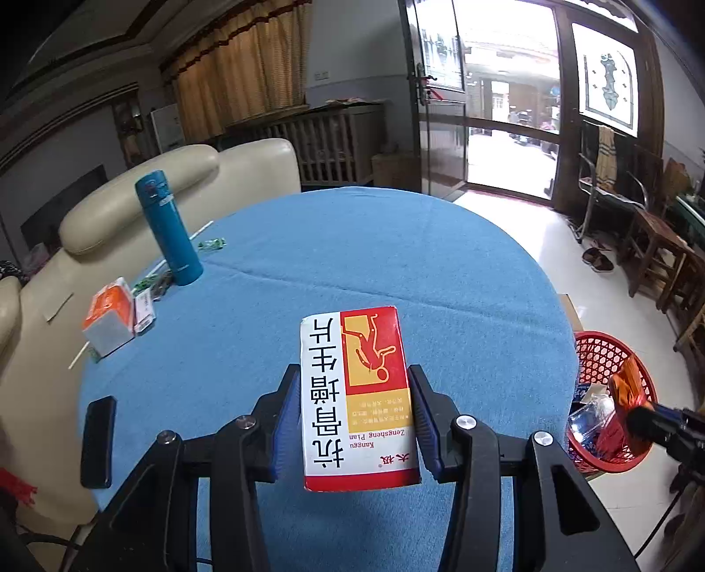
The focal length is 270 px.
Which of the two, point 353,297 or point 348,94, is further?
point 348,94

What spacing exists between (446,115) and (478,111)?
0.746 metres

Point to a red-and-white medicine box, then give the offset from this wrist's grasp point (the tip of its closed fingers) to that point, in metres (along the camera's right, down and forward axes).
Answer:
(359, 396), offset (0.003, 0.003, -0.026)

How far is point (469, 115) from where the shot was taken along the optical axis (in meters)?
1.818

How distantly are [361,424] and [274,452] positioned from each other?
0.126 feet

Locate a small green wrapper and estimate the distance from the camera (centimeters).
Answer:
(213, 244), 55.9 centimeters

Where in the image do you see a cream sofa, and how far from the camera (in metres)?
(185, 176), 0.588 metres

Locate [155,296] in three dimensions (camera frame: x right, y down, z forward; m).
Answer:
(-0.394, -0.012, 0.440)

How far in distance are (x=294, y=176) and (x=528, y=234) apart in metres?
1.627

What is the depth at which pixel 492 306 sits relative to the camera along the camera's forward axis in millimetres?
325

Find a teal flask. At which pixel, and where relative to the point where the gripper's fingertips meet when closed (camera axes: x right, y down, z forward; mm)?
(170, 229), offset (-325, -165, 262)

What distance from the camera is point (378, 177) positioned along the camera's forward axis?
6.991 ft

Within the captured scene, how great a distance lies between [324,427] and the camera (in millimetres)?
98

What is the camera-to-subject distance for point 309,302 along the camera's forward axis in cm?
37.4

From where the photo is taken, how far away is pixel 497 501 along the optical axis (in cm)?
4.5

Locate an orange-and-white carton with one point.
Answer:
[110, 319]

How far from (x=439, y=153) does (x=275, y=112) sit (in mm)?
1432

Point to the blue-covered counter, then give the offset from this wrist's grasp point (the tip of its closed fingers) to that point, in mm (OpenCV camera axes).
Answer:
(353,247), offset (2, -133, 345)

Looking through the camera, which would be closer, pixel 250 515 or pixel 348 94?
pixel 250 515

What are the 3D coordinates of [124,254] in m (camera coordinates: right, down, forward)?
(-0.585, -0.124, 0.505)

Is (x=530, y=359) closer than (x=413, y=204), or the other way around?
(x=530, y=359)

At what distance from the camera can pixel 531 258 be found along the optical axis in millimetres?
401

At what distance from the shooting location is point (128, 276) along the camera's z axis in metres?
0.528
